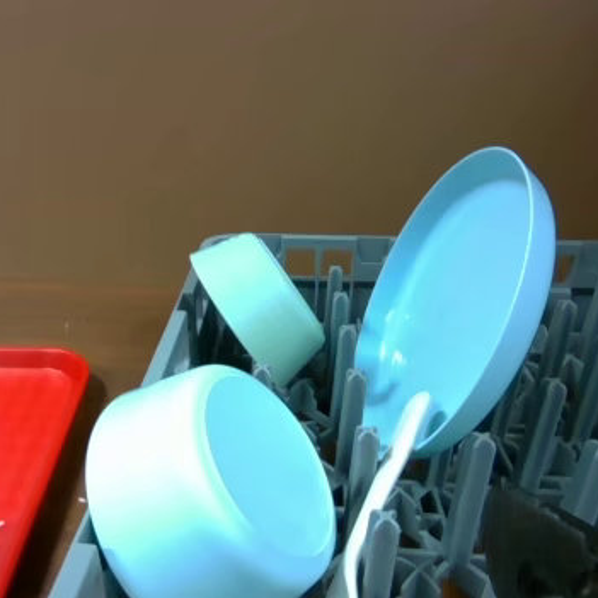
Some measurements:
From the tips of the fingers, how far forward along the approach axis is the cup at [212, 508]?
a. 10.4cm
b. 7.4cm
b

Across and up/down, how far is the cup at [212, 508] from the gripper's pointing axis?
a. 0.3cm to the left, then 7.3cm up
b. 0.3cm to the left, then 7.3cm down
b

